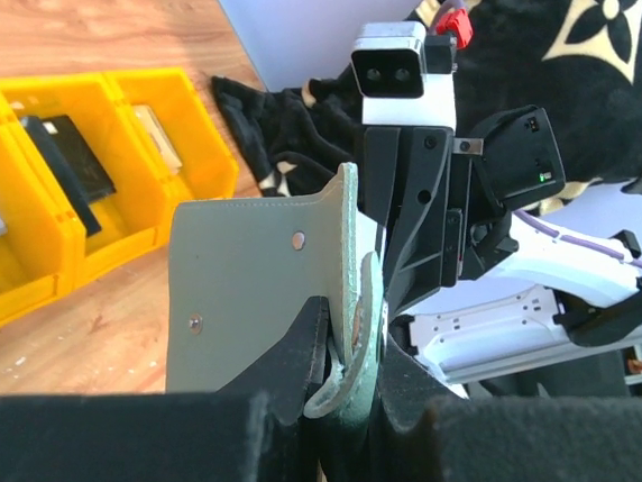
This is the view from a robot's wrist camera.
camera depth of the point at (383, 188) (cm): 28.4
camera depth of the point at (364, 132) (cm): 30.2
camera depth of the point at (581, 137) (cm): 61.4
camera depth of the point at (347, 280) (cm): 12.5
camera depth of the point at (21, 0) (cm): 54.7
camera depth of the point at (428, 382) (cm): 8.3
